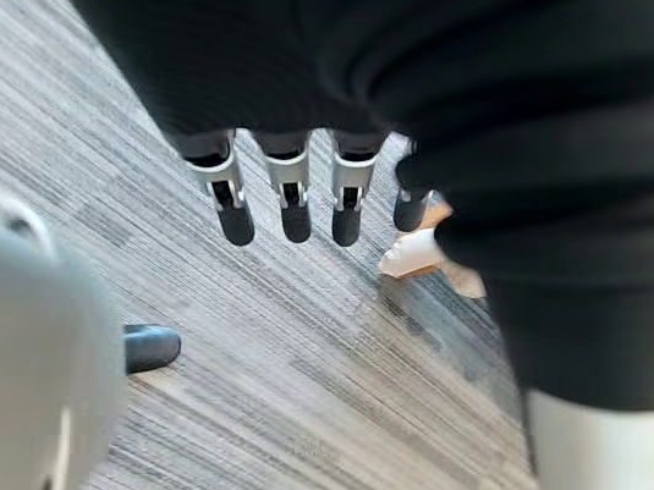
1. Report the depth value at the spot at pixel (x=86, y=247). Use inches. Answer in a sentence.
The spot at pixel (x=86, y=247) has a depth from the camera of 19.6 in.
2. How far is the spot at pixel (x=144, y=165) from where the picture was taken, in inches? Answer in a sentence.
The range from the camera to the spot at pixel (x=144, y=165) is 21.7 in.
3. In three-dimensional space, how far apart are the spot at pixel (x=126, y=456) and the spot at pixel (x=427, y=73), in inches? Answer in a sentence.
The direct distance between the spot at pixel (x=126, y=456) and the spot at pixel (x=427, y=73) works out to 23.3 in.
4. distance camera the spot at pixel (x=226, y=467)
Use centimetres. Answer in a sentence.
The spot at pixel (x=226, y=467) is at a depth of 52.6 cm.
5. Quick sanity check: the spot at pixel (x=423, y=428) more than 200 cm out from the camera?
Nope.
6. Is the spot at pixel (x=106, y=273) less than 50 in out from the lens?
Yep.
